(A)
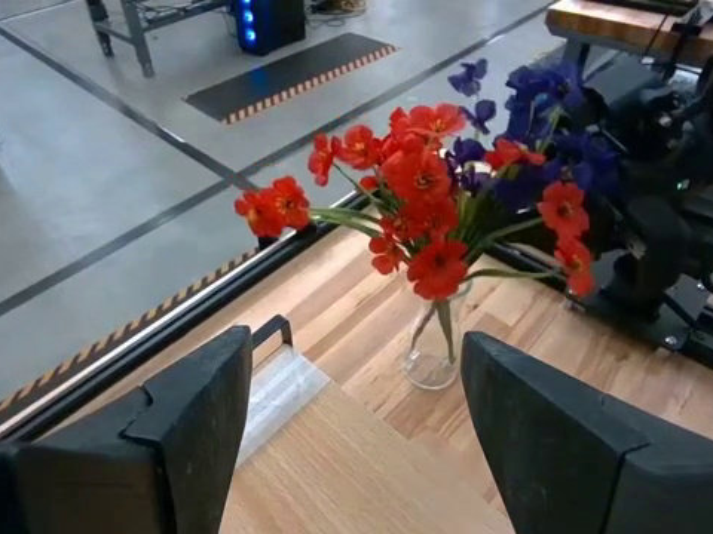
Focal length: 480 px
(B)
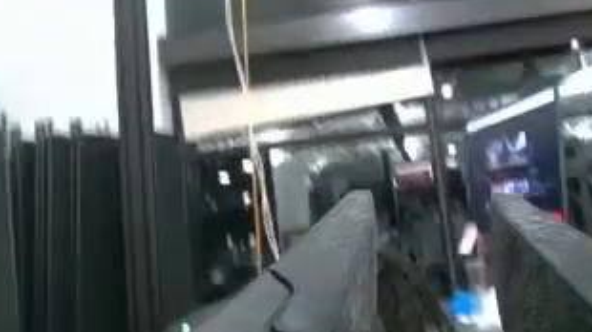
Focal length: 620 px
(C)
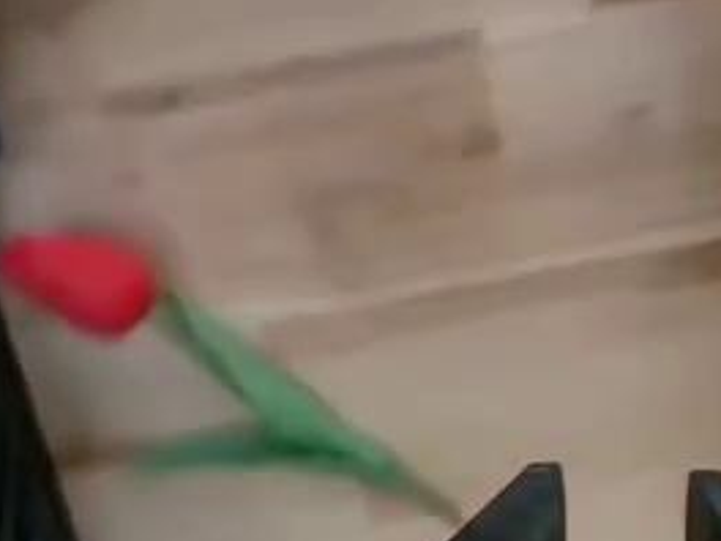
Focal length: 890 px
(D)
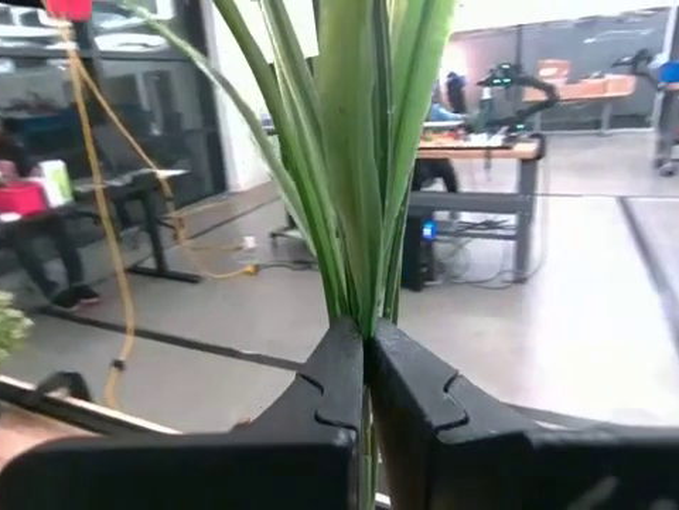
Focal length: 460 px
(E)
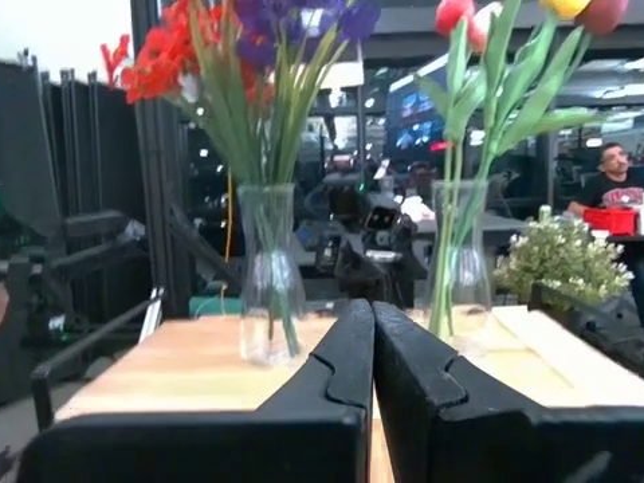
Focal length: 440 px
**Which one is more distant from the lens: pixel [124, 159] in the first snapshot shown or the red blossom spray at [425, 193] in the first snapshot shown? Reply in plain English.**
When pixel [124, 159] in the first snapshot shown and the red blossom spray at [425, 193] in the first snapshot shown are compared by camera distance, the farther is pixel [124, 159] in the first snapshot shown.

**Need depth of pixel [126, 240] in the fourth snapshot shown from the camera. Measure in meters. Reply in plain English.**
Seen from the camera, pixel [126, 240] in the fourth snapshot shown lies at a depth of 4.06 m.

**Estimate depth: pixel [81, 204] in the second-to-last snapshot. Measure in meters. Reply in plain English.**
Pixel [81, 204] in the second-to-last snapshot has a depth from the camera of 2.44 m.

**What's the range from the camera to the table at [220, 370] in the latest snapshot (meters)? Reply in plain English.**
Relative to the camera, the table at [220, 370] in the latest snapshot sits at a depth of 0.34 m.

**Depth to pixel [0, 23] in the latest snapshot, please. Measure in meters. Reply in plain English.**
The photo places pixel [0, 23] in the latest snapshot at a depth of 2.12 m.

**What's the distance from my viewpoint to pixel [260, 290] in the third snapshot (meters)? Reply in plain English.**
Pixel [260, 290] in the third snapshot is at a depth of 0.33 m.

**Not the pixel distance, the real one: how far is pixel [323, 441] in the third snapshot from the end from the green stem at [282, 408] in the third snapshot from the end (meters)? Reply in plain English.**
The straight-line distance between pixel [323, 441] in the third snapshot from the end and the green stem at [282, 408] in the third snapshot from the end is 0.02 m.

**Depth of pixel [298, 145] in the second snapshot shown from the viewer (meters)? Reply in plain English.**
The z-distance from the camera to pixel [298, 145] in the second snapshot shown is 3.84 m.

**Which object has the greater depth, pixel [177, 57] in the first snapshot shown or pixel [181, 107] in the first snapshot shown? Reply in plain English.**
Checking pixel [177, 57] in the first snapshot shown against pixel [181, 107] in the first snapshot shown, the farther from the camera turns out to be pixel [177, 57] in the first snapshot shown.

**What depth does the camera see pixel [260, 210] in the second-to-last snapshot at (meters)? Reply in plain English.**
Pixel [260, 210] in the second-to-last snapshot appears at a camera distance of 5.00 m.

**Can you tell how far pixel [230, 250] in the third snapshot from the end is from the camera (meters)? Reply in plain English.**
The range from the camera to pixel [230, 250] in the third snapshot from the end is 0.33 m.

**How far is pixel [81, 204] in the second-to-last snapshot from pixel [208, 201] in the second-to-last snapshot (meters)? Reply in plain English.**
The Euclidean distance from pixel [81, 204] in the second-to-last snapshot to pixel [208, 201] in the second-to-last snapshot measures 3.07 m.

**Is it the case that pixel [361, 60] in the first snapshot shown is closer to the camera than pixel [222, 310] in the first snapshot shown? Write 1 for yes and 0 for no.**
0

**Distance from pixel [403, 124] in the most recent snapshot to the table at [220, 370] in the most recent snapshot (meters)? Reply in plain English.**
The estimated distance from pixel [403, 124] in the most recent snapshot to the table at [220, 370] in the most recent snapshot is 1.33 m.

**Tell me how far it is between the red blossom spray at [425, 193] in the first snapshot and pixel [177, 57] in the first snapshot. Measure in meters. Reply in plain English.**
A straight line from the red blossom spray at [425, 193] in the first snapshot to pixel [177, 57] in the first snapshot would be 3.60 m long.

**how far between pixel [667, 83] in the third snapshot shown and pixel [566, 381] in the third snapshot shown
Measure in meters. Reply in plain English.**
From pixel [667, 83] in the third snapshot shown to pixel [566, 381] in the third snapshot shown it is 0.12 m.

